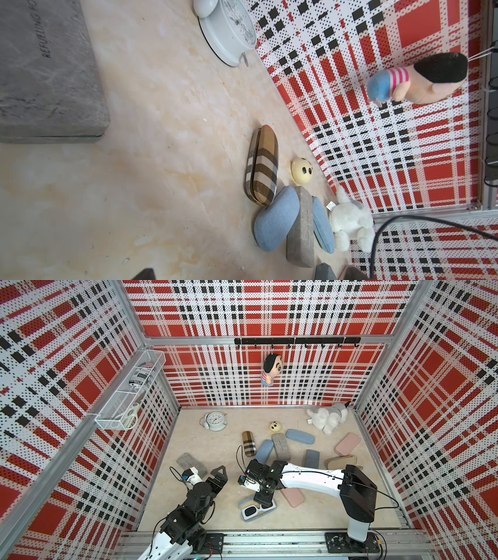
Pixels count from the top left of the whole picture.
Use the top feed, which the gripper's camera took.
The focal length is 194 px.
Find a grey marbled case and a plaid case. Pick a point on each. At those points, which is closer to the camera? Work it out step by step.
Grey marbled case: pixel (35, 73), depth ≈ 13.3 cm
Plaid case: pixel (263, 165), depth ≈ 33.5 cm
Compare the depths: 13.3 < 33.5
Closer: grey marbled case
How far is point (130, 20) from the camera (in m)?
0.24
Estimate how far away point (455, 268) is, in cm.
65.2
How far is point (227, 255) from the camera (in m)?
0.28
